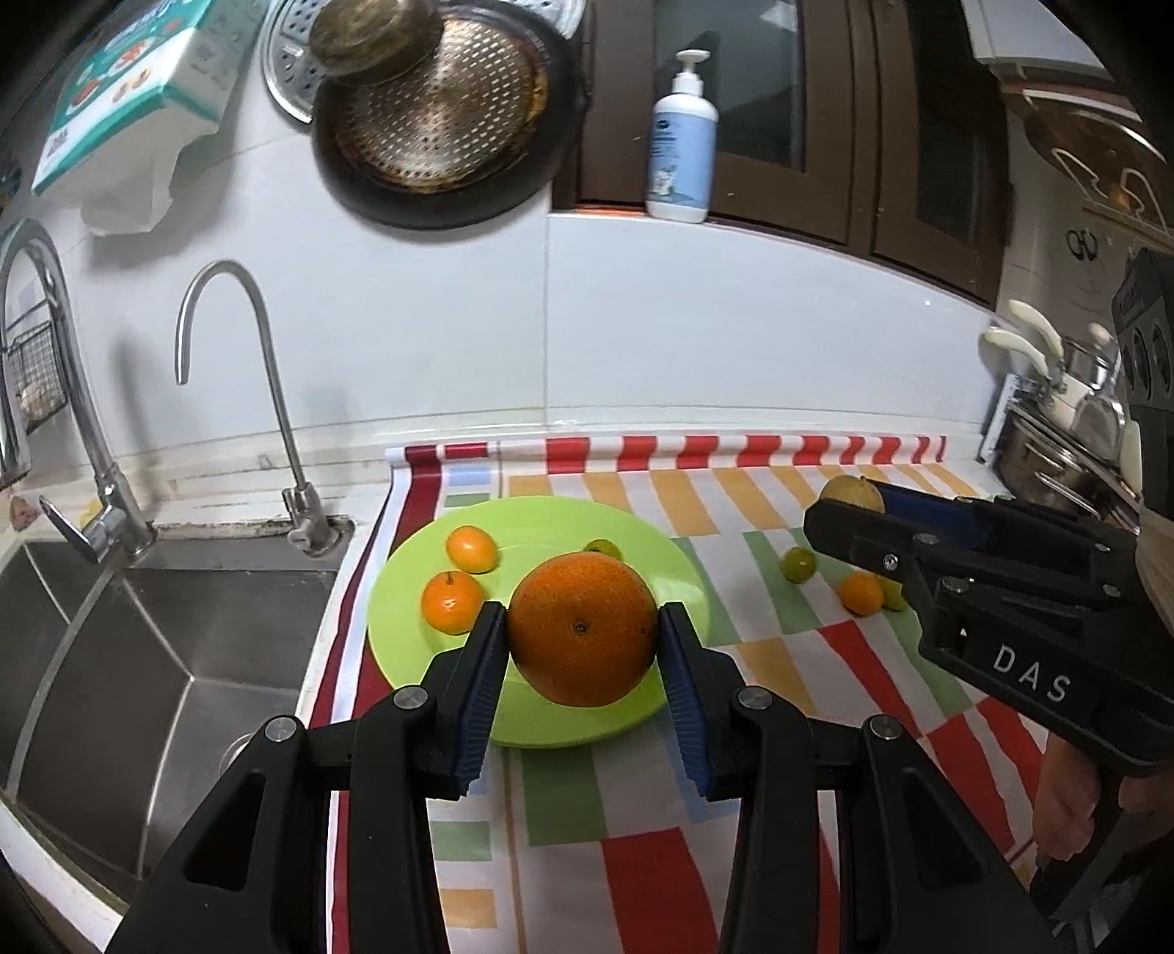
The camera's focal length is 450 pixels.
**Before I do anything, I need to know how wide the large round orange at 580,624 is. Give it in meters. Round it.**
0.04

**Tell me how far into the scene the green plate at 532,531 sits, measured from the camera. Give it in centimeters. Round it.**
35

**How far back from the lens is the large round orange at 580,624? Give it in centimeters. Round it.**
10

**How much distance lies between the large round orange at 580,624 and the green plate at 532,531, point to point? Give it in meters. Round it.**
0.25

